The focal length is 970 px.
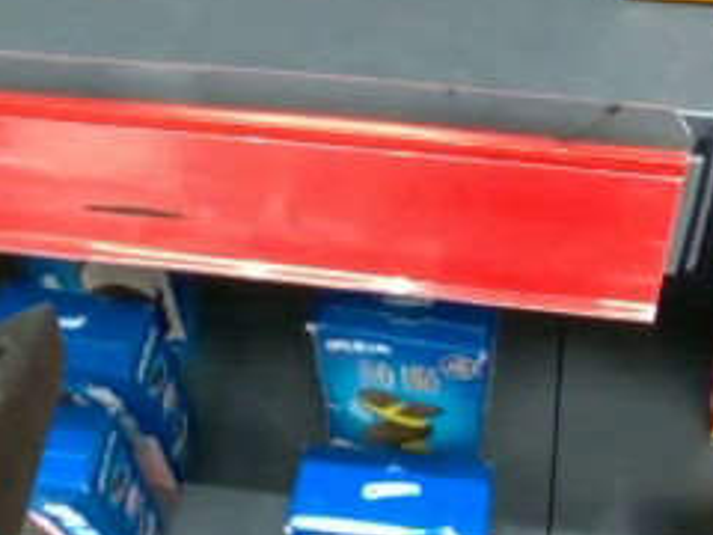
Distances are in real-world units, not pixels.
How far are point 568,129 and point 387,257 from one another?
2.05 inches

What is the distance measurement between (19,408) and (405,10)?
0.537ft

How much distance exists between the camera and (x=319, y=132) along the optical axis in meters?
0.224

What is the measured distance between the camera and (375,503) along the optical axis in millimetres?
461

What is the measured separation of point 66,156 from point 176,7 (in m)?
0.046

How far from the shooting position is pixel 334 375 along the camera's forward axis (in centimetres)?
54.7

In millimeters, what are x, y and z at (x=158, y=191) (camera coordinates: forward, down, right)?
(240, -18, -48)

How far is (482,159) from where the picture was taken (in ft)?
0.720

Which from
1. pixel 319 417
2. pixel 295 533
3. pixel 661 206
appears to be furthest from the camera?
pixel 319 417

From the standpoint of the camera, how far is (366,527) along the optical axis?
1.507ft

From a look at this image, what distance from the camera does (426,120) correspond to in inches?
8.88

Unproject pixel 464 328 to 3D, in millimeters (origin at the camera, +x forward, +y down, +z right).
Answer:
(512, 33, 57)

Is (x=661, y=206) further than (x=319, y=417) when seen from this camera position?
No

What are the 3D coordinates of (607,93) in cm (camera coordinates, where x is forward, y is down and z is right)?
(21.9, -3.8, 5.5)

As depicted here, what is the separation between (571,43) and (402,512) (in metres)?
0.286

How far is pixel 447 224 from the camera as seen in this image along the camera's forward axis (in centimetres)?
23.1

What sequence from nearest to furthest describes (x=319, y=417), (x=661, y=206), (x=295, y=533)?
(x=661, y=206)
(x=295, y=533)
(x=319, y=417)

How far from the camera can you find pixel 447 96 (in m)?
0.224

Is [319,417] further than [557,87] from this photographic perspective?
Yes

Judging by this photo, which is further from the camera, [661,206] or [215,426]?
[215,426]

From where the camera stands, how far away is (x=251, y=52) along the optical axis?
0.236 meters

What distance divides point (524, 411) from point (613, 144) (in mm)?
438

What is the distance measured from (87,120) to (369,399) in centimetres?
35.2
